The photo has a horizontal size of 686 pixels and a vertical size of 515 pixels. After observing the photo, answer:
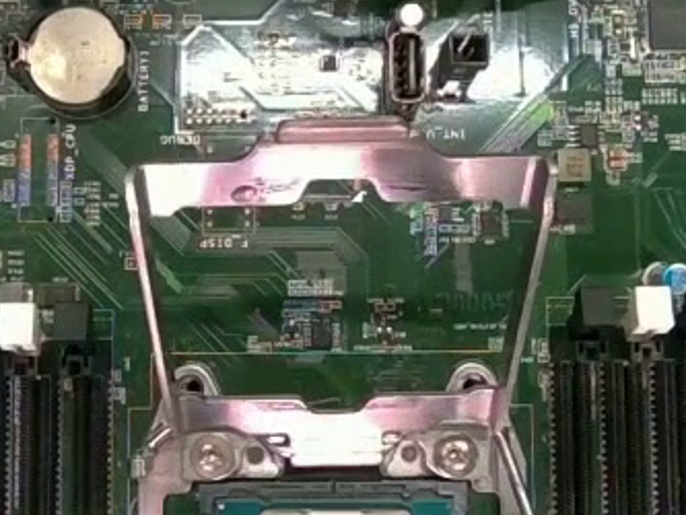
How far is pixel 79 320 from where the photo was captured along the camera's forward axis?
0.144 meters

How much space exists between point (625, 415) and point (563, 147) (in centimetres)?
5.5

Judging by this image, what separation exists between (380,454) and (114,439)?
52mm

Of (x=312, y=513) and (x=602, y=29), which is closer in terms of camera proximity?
(x=312, y=513)

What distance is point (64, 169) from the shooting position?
0.536 feet

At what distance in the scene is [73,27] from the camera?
0.160m

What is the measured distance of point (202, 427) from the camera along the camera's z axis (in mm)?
153

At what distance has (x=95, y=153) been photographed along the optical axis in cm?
16.4

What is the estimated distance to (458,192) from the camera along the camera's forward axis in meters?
0.164

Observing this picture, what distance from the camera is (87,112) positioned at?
0.162 meters

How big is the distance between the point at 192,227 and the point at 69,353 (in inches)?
1.39

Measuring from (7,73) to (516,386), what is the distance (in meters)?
0.120

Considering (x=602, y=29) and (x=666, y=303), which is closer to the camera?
(x=666, y=303)

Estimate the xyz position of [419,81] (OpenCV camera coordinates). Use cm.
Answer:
(1.4, -3.4, 15.8)

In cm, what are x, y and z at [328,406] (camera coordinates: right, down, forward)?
(-0.3, 2.9, 15.7)

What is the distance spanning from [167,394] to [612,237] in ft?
0.309

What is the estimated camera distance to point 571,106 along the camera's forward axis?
0.563 ft

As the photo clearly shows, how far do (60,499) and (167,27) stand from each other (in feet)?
0.320

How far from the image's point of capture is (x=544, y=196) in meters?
0.167

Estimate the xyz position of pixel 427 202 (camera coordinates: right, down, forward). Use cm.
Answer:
(1.7, -1.1, 16.7)
